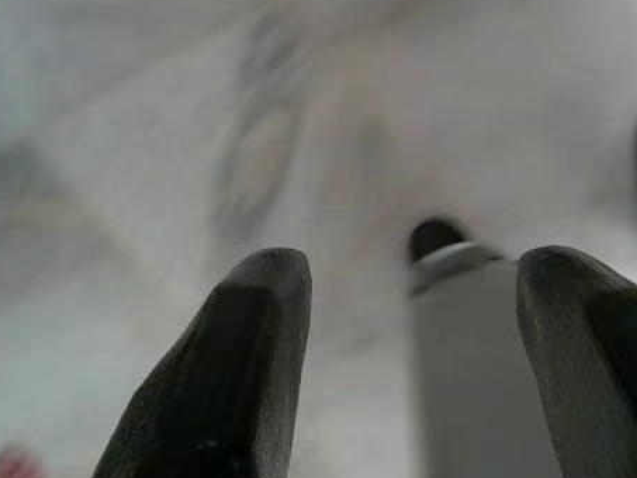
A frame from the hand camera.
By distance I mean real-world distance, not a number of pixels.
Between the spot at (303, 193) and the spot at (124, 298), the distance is 26 cm.
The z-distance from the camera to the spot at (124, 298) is 71 cm.
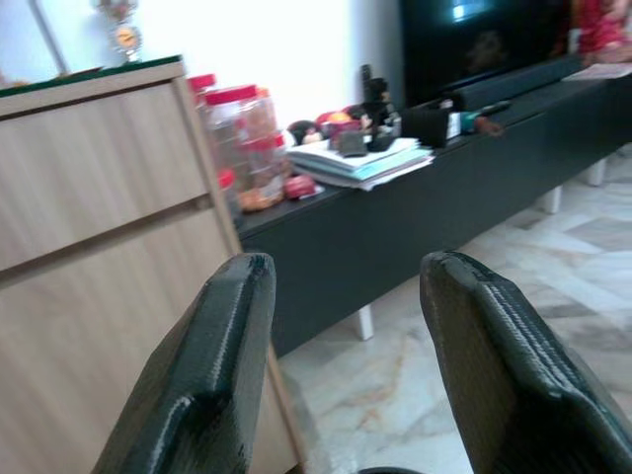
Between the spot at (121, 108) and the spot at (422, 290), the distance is 48 cm.
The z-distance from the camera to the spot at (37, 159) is 44 cm.
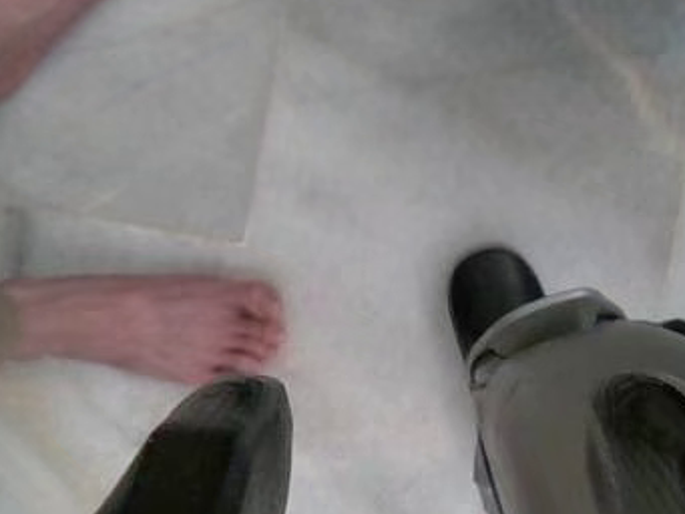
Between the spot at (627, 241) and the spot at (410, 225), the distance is 17 cm.
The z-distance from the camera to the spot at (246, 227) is 67 cm.
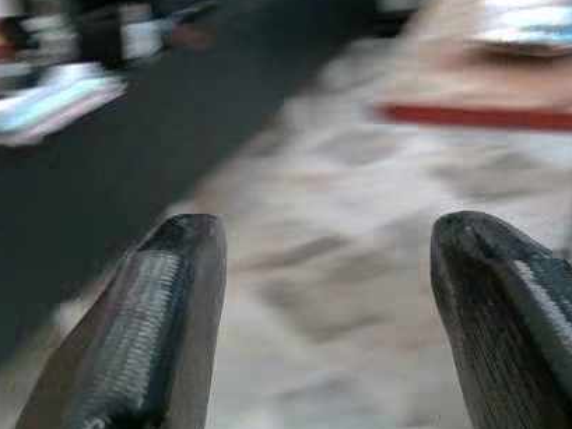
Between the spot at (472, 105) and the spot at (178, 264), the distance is 42 cm.
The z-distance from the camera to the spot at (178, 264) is 7 cm.
